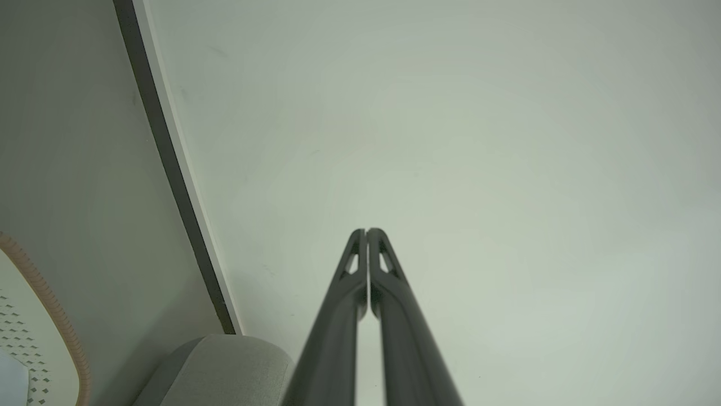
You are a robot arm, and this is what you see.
point (138, 332) depth from viewpoint ... 57.2 centimetres.
camera-nearest of point (319, 218) and point (487, 17) ... Point (487, 17).
shallower of point (638, 253) and point (597, 48) ... Point (597, 48).
range point (138, 332) to point (319, 218) ... 46.9 centimetres.
point (506, 285) depth value ... 78.9 centimetres.
depth to point (581, 223) ... 68.2 centimetres.
distance point (487, 17) to point (638, 253) ... 73.9 centimetres.
